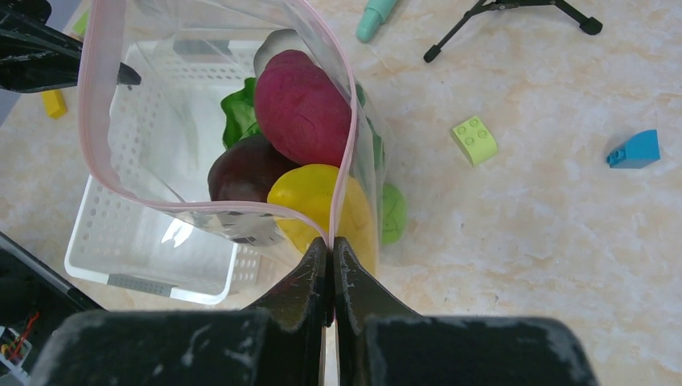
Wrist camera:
Suppose the robot is aiming for the blue block at 635,149 but is positioned above the studded lime block at 474,140 by mistake. To fix this, should it move right or left?
=> right
If the blue block at 635,149 rolls and bumps the studded lime block at 474,140, does the studded lime block at 474,140 get pushed left or right as the camera sees it?
=> left
